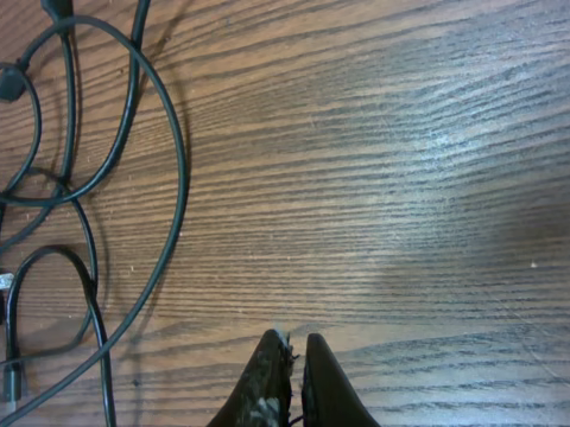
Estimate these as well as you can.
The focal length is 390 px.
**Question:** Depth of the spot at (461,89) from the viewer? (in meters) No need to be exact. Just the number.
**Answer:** 0.14

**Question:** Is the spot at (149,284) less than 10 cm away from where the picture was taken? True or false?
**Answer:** false

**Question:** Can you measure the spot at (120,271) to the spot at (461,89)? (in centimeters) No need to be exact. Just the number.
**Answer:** 20

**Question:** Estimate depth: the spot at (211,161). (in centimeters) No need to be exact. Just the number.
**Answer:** 19

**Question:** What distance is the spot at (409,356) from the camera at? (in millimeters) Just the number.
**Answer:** 154

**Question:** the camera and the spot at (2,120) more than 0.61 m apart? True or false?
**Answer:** false

